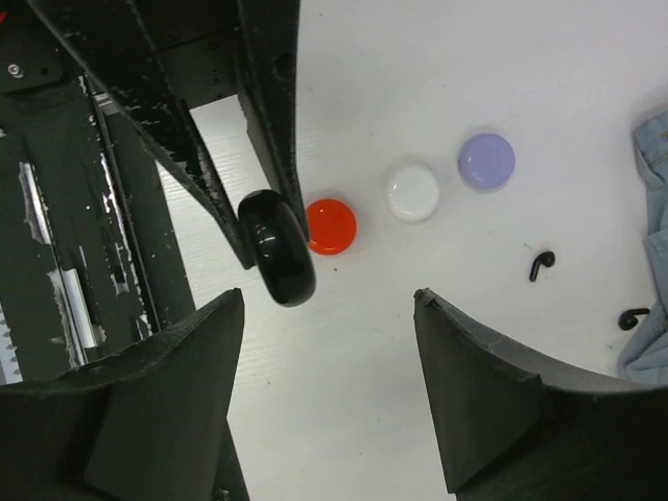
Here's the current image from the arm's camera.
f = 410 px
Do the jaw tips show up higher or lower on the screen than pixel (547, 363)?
Higher
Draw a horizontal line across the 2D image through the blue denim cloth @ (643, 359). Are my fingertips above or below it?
Above
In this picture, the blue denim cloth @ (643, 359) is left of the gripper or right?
Right
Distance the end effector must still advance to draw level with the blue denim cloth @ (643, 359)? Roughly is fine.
About 6 cm
